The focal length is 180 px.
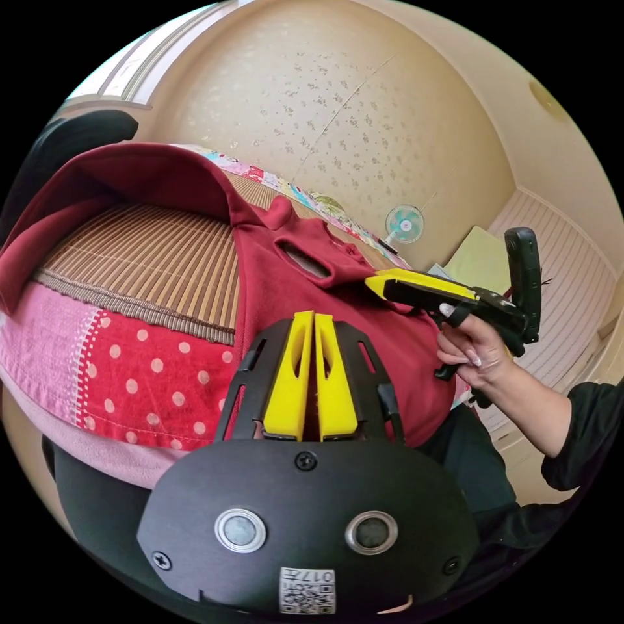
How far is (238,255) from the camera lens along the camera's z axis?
0.199m

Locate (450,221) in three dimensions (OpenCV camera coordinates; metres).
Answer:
(1.862, -1.333, 1.909)

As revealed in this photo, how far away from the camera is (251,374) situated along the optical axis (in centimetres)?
8.0

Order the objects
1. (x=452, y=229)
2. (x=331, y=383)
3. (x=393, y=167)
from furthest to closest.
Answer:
(x=452, y=229) > (x=393, y=167) > (x=331, y=383)

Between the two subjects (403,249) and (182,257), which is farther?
(403,249)

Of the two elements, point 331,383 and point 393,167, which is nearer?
point 331,383

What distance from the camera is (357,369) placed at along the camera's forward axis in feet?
0.275

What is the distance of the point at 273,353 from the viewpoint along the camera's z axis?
91mm

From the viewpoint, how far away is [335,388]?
2.97 inches

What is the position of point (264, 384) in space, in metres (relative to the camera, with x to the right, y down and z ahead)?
(-0.022, 0.029, 0.075)

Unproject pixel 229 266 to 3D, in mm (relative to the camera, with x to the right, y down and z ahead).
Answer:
(-96, -58, 189)

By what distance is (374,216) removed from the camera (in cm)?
178.0

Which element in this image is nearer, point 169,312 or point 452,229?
point 169,312

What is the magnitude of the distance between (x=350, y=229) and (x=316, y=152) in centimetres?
86.8

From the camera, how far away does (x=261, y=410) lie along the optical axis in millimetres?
66

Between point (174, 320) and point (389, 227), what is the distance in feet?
6.514

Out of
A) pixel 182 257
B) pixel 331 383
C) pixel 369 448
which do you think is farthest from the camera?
pixel 182 257

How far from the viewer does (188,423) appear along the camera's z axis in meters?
0.090

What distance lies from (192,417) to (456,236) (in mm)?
3249

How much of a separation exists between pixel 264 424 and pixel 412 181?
2.359 metres

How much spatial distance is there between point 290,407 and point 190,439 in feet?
0.284

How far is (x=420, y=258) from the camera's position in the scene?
229.0 cm

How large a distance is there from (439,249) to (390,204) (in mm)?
1174
